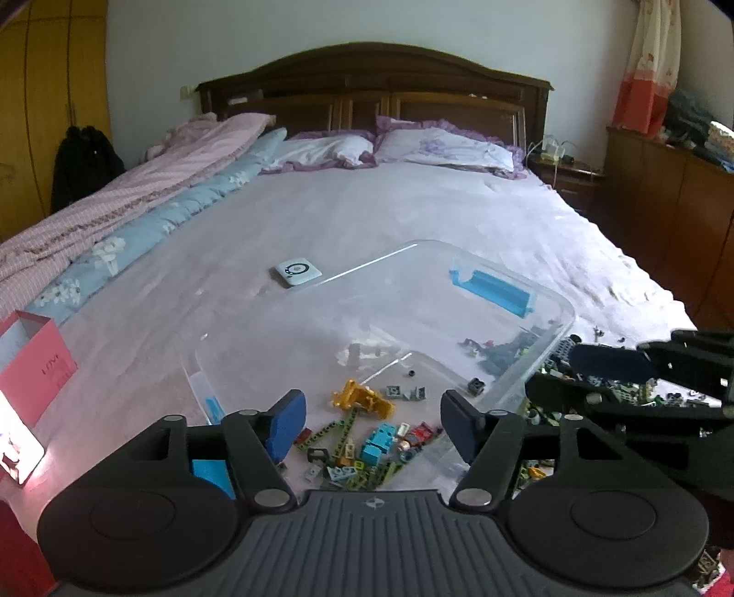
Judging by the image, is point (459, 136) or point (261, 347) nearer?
point (261, 347)

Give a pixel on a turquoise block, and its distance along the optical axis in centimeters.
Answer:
[381,443], 30.9 centimeters

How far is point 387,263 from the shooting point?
2.095ft

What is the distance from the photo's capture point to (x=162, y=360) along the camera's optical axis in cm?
41.5

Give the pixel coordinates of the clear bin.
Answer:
(558,317)

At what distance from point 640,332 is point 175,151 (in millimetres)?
1690

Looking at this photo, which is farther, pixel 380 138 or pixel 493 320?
pixel 380 138

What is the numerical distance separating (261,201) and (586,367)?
1.073m

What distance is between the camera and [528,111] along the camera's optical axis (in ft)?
5.243

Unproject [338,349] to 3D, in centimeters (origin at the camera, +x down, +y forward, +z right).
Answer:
(4.4, 44.0, -4.7)

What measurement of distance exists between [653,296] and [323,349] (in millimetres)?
688

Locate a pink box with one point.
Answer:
(32, 363)

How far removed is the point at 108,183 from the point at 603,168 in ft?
10.744

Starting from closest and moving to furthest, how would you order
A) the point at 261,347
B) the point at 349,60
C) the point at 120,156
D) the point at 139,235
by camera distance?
the point at 261,347, the point at 139,235, the point at 349,60, the point at 120,156

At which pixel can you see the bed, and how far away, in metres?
[413, 207], 0.925 metres

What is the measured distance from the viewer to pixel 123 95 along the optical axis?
1616 millimetres

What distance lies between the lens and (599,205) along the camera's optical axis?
161.4 centimetres

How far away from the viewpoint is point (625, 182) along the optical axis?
1.449m

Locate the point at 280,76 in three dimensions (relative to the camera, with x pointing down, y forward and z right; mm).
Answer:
(-1392, 1592, -551)

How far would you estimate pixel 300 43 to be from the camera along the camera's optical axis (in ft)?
4.911

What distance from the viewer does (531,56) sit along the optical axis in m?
1.413
